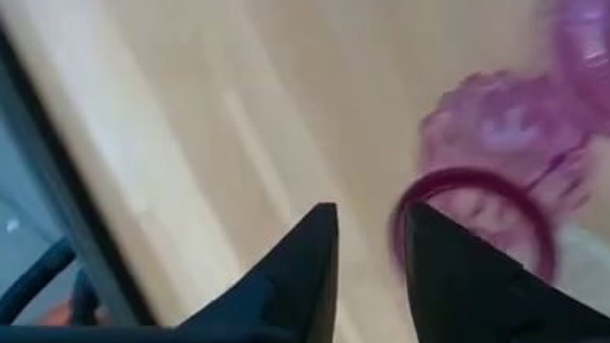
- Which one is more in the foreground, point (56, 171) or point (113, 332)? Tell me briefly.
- The nearer one is point (113, 332).
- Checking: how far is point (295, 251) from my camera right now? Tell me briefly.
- Looks like 81 mm.
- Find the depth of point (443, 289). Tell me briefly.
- Close to 80 mm.
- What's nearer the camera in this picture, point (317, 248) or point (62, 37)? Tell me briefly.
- The nearer one is point (317, 248).
